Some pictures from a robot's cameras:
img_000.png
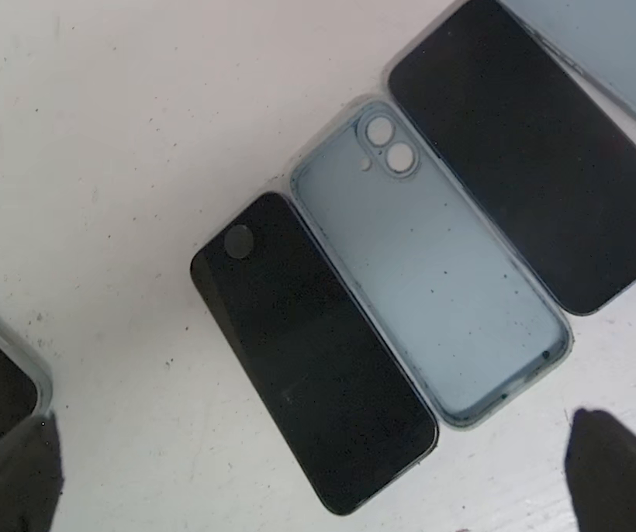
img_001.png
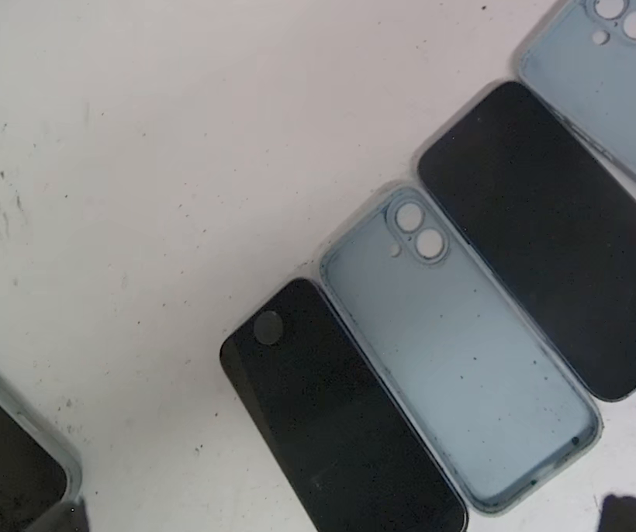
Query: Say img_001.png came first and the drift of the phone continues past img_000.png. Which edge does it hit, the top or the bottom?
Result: the top
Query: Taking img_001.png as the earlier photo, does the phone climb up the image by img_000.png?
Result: yes
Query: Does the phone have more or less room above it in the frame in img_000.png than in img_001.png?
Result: less
